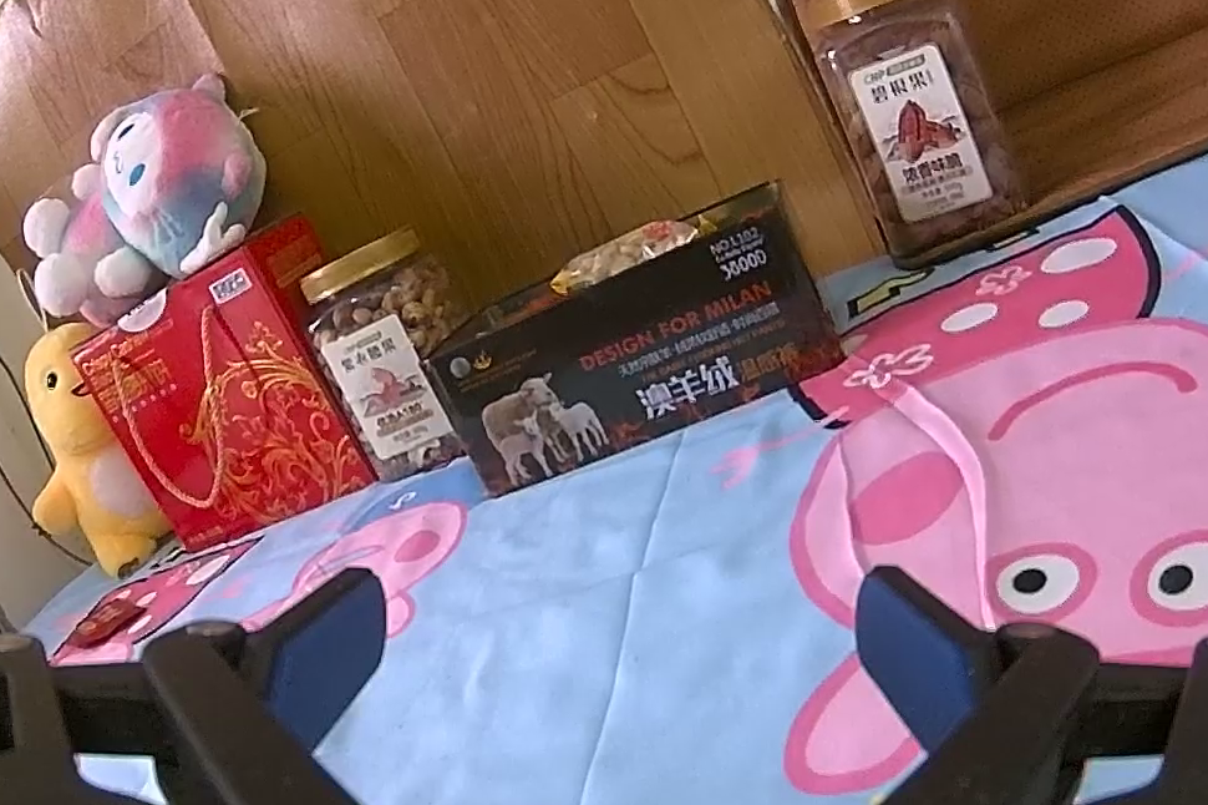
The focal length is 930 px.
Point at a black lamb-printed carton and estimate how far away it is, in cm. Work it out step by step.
Position in the image: (554, 379)
Edge pixels: (448, 412), (809, 272)
Span in pixels = sqrt((809 - 448)**2 + (412 - 272)**2) = 387 px
Physical span ~ 19.3 cm
Depth = focal length * physical span / span in pixels = 930 * 19.3 / 387 = 46.4 cm
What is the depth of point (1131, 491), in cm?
23.5
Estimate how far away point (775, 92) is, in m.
0.620
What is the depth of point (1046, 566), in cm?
22.9
